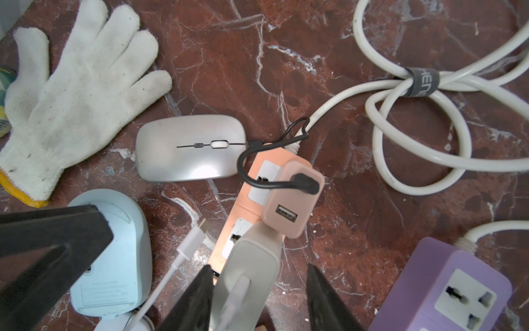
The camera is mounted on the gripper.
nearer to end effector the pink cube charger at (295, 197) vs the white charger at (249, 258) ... The white charger
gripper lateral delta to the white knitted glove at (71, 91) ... 19.8 cm left
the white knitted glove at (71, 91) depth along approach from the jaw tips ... 14.4 cm
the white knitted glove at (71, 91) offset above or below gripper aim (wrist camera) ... 6.6 cm up
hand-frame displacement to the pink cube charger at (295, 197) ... 2.0 cm right, then 2.5 cm up, then 2.6 cm forward
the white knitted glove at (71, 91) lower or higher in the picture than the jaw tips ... Higher
